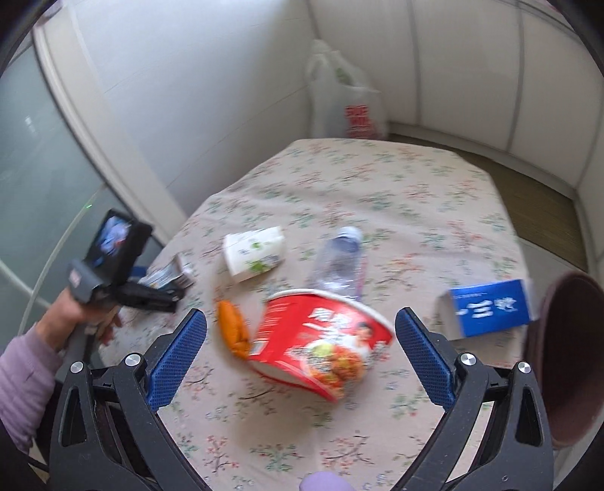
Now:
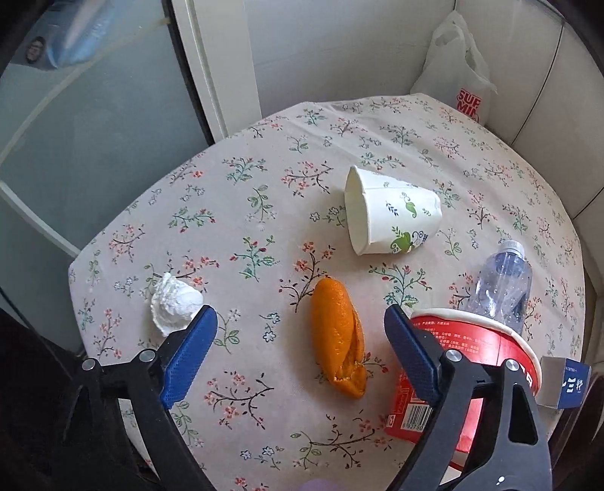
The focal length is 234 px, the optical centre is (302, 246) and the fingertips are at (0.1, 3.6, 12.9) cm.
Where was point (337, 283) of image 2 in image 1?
[226, 301]
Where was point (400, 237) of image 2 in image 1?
[253, 265]
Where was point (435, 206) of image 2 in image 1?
[274, 236]
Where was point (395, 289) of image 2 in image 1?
[266, 295]
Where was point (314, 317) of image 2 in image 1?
[220, 322]
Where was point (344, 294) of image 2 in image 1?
[229, 305]
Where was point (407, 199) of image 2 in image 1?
[253, 241]
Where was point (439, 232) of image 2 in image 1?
[295, 249]
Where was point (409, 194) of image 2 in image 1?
[256, 238]
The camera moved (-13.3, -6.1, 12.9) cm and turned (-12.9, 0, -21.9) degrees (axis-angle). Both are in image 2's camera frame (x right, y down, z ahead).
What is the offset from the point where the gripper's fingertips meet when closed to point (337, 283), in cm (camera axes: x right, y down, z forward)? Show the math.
In image 1: (226, 301)
Lens distortion: too large to triangulate
Depth by eye ≈ 16.5 cm
Right of the camera = (x − centre x) × depth / focal length = (337 − 302) × 16.5 / 234 = 2.5 cm
Down from the camera = (y − centre y) × depth / focal length = (283 − 246) × 16.5 / 234 = 2.6 cm
From the fingertips = (right, down, depth) − fingertips = (2.5, 2.6, 16.5) − (0.1, 3.6, 12.9) = (2.4, -1.0, 3.6) cm
Is that point where the fingertips would close? no
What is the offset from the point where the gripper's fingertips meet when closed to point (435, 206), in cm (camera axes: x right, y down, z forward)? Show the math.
In image 1: (274, 236)
Lens distortion: too large to triangulate
Depth by eye ≈ 18.1 cm
Right of the camera ≈ 11.8 cm
Down from the camera ≈ -3.5 cm
From the fingertips = (right, down, depth) − fingertips = (11.8, -3.5, 18.1) − (0.1, 3.6, 12.9) = (11.7, -7.1, 5.2) cm
Is that point where the fingertips would close? no
